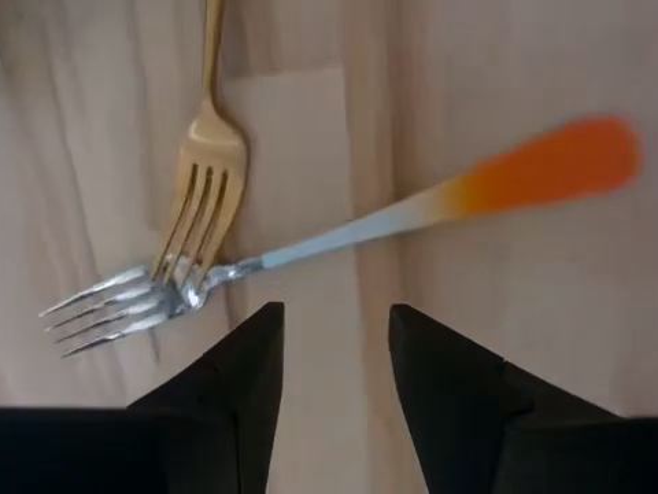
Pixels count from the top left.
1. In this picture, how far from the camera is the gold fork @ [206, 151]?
Roughly 15.1 centimetres.
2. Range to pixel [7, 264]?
Roughly 19.6 centimetres.
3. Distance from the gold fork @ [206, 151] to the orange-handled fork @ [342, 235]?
Roughly 5.5 centimetres.
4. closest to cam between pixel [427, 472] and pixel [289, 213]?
Pixel [427, 472].
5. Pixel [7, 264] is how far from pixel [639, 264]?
Roughly 24.5 centimetres.
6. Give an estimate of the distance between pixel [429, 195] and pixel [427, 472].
Roughly 7.7 centimetres.
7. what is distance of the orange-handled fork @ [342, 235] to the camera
Roughly 14.6 centimetres.
